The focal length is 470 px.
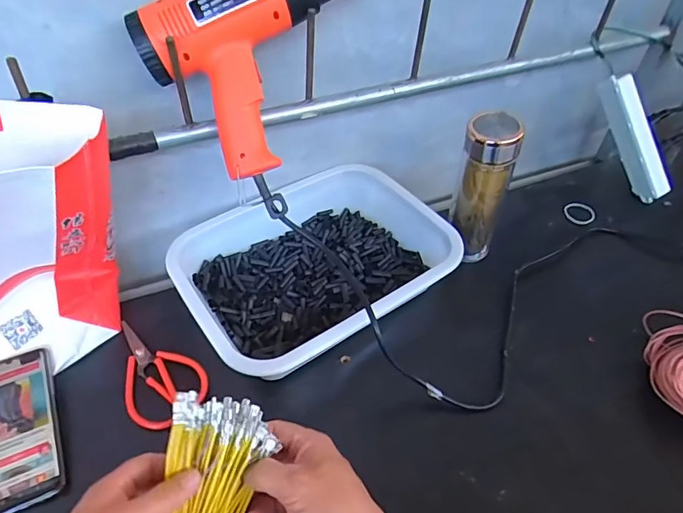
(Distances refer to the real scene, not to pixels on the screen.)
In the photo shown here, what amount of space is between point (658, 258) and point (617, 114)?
21.9cm

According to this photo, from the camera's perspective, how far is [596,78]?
71.6 centimetres

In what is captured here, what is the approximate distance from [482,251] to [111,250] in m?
0.498

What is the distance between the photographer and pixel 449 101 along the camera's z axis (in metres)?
0.689

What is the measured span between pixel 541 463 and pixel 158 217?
54.2cm

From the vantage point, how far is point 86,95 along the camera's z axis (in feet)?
1.666

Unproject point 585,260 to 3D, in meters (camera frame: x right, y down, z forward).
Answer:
(0.344, 0.006, 0.673)

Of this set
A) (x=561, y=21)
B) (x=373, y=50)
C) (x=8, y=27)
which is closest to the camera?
(x=8, y=27)

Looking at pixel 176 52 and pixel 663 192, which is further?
pixel 663 192

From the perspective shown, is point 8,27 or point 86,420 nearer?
point 8,27

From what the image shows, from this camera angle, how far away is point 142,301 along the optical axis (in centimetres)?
61.9

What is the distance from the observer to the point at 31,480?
45.5 cm

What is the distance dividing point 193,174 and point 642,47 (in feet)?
2.169

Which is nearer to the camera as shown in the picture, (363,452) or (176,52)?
(176,52)

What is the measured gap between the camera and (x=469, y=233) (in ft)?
2.140

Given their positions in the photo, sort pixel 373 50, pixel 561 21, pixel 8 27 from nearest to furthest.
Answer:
pixel 8 27 → pixel 373 50 → pixel 561 21

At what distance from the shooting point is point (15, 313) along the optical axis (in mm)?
558

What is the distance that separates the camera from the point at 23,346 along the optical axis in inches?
21.57

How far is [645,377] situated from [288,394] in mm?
407

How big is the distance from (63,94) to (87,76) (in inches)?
1.29

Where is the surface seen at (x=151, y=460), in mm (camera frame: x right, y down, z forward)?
(-160, 171, 394)

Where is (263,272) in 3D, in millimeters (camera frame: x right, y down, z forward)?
(-103, 21, 626)

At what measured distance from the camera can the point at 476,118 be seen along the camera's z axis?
1.818 feet
